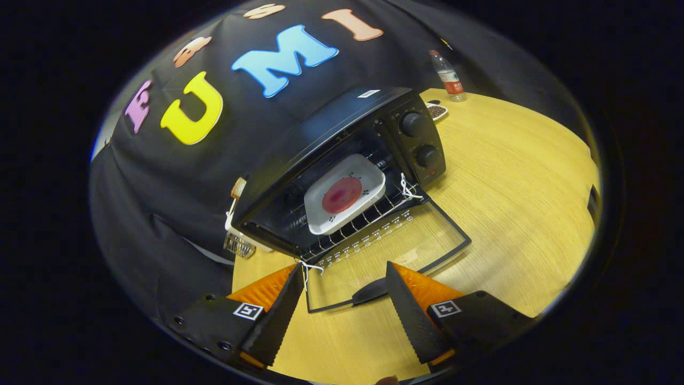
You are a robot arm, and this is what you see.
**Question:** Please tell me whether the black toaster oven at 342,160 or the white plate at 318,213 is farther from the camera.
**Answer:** The black toaster oven

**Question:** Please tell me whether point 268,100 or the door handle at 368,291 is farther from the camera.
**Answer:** Point 268,100

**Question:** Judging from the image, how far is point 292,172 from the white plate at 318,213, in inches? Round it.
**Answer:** 5 in

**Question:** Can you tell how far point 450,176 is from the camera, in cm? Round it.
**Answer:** 28 cm

